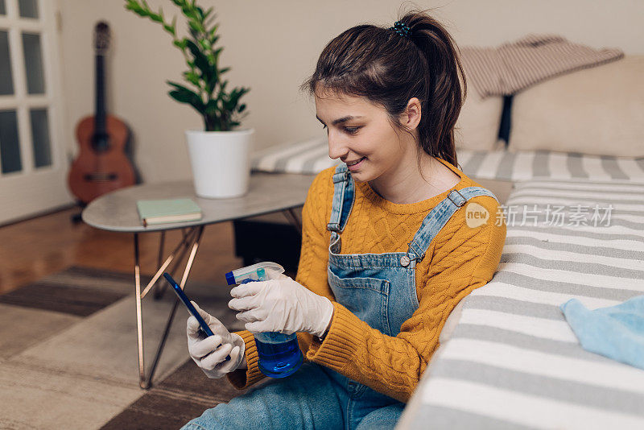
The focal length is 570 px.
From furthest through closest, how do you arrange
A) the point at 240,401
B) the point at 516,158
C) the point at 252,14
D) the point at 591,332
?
1. the point at 252,14
2. the point at 516,158
3. the point at 240,401
4. the point at 591,332

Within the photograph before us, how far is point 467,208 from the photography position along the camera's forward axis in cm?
91

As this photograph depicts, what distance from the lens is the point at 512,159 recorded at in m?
2.15

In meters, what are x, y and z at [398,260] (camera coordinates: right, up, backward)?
(0.13, -0.08, -0.96)

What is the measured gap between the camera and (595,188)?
1638 mm

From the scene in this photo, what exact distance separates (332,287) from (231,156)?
0.78m

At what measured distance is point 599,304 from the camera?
2.61 ft

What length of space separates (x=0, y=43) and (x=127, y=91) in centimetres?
72

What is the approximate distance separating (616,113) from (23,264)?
101 inches

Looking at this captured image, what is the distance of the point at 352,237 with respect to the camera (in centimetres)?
104

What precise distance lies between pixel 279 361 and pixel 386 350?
17cm

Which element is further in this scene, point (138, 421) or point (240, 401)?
point (138, 421)

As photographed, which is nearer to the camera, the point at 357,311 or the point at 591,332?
the point at 591,332

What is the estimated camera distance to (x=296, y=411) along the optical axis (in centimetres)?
92

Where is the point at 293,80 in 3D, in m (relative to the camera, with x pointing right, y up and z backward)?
(-0.16, 0.75, -3.17)

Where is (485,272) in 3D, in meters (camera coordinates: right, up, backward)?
(0.25, -0.09, -0.88)

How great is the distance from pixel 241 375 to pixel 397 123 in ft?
1.67

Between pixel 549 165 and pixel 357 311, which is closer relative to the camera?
pixel 357 311

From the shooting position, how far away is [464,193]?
933 millimetres

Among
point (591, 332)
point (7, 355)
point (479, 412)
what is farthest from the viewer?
point (7, 355)

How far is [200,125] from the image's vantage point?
341 centimetres

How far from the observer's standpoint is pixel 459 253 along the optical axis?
2.91 ft

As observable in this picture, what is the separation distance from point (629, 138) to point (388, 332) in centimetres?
161
